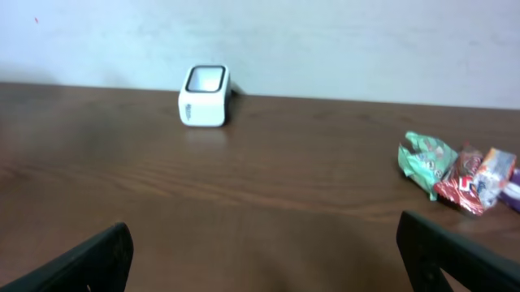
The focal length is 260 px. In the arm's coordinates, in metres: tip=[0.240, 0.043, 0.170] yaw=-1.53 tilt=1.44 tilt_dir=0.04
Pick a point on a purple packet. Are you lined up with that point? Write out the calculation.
Purple packet: at (509, 195)
Spot straight below the gripper: below the picture
Gap right in the picture: about 0.306 m
Gap up in the picture: about 0.179 m
Picture right, in the arm's axes = (cos(yaw), sin(yaw)) = (cos(-1.53), sin(-1.53)) = (0.041, -0.999)
Picture up, in the arm's axes = (-sin(yaw), cos(yaw)) = (0.999, 0.041)
Move = gap right * picture right + gap up * picture up = 0.306 * (0.041, -0.999) + 0.179 * (0.999, 0.041) = (0.191, -0.298) m
New position = tip + move = (0.240, 0.043) + (0.191, -0.298) = (0.431, -0.255) m
Length of the move = sqrt(0.191^2 + (-0.298)^2) = 0.354 m
Lined up (within 0.02 m)? 0.354 >= 0.02, so no
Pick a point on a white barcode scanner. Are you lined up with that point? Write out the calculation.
White barcode scanner: at (205, 94)
Spot straight below the gripper: below the picture
Gap right in the picture: about -0.100 m
Gap up in the picture: about 0.395 m
Picture right, in the arm's axes = (cos(yaw), sin(yaw)) = (cos(-1.53), sin(-1.53)) = (0.041, -0.999)
Picture up, in the arm's axes = (-sin(yaw), cos(yaw)) = (0.999, 0.041)
Move = gap right * picture right + gap up * picture up = -0.100 * (0.041, -0.999) + 0.395 * (0.999, 0.041) = (0.391, 0.116) m
New position = tip + move = (0.240, 0.043) + (0.391, 0.116) = (0.631, 0.159) m
Length of the move = sqrt(0.391^2 + 0.116^2) = 0.408 m
Lined up (within 0.02 m)? 0.408 >= 0.02, so no
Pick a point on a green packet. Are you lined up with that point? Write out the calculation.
Green packet: at (425, 165)
Spot straight below the gripper: below the picture
Gap right in the picture: about 0.217 m
Gap up in the picture: about 0.217 m
Picture right, in the arm's axes = (cos(yaw), sin(yaw)) = (cos(-1.53), sin(-1.53)) = (0.041, -0.999)
Picture up, in the arm's axes = (-sin(yaw), cos(yaw)) = (0.999, 0.041)
Move = gap right * picture right + gap up * picture up = 0.217 * (0.041, -0.999) + 0.217 * (0.999, 0.041) = (0.226, -0.208) m
New position = tip + move = (0.240, 0.043) + (0.226, -0.208) = (0.466, -0.165) m
Length of the move = sqrt(0.226^2 + (-0.208)^2) = 0.307 m
Lined up (within 0.02 m)? 0.307 >= 0.02, so no
